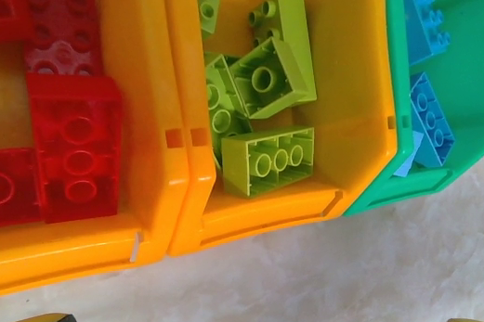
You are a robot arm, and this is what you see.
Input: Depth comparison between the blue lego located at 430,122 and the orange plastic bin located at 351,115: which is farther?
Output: blue lego
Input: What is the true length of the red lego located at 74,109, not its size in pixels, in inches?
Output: 2.4
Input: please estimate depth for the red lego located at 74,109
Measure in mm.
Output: 139
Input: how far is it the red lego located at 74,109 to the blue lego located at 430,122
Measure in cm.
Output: 24.2
